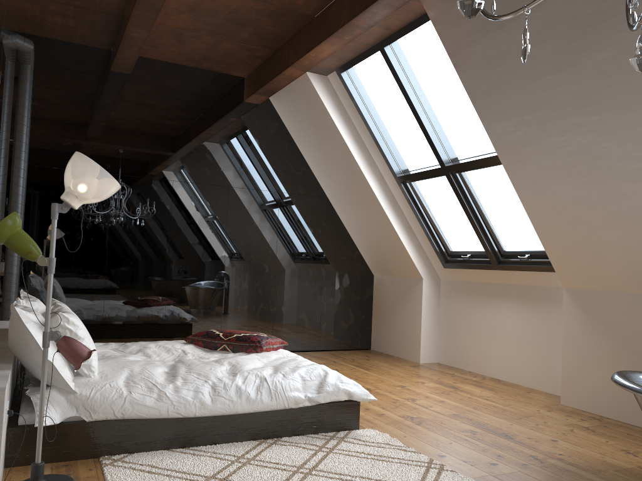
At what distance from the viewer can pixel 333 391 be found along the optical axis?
3.59 m

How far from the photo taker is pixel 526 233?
524cm

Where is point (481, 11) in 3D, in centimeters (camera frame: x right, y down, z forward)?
(57, -82, 198)

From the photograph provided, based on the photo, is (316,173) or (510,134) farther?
(316,173)

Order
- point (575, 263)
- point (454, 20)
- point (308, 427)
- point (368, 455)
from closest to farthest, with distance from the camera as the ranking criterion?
point (368, 455) → point (308, 427) → point (454, 20) → point (575, 263)

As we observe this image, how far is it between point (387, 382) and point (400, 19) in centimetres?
330

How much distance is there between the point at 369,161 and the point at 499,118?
219 cm

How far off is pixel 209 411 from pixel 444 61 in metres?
3.40

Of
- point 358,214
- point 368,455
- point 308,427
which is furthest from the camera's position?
point 358,214

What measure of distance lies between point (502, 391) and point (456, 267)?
62.0 inches

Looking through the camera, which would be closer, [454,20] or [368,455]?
[368,455]

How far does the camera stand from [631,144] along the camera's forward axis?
11.7ft

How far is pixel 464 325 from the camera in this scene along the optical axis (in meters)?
6.30

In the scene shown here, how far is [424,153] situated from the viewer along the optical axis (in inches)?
223

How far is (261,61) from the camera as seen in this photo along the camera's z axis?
6.25 m

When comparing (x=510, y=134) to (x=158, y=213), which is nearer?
(x=510, y=134)

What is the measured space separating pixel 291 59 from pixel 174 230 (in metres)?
2.36

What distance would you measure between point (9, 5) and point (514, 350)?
17.4ft

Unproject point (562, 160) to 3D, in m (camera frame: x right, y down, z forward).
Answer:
(1.76, -0.58, 4.06)

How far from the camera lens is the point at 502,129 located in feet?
14.2

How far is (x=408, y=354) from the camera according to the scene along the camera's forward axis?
6782 mm

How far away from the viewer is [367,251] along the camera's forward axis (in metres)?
7.33

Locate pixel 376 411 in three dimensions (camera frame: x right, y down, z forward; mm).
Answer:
(424, 1311, 4251)
